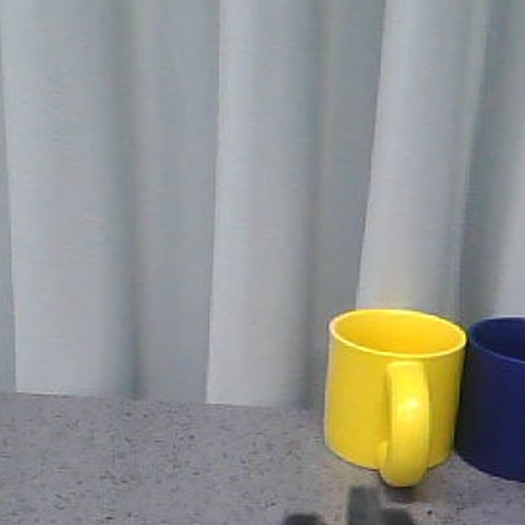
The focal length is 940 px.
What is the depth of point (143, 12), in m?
0.615
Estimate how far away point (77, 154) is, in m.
0.624
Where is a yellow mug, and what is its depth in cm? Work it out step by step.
Location: (393, 358)
Edge pixels: (327, 394), (456, 401)
Span in the image = √((456 - 327)² + (401 - 394)²) = 129 px
Physical span ≈ 8.3 cm
Depth = focal length · physical span / span in the image = 940 · 8.3 / 129 = 60.5 cm
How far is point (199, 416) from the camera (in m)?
0.661
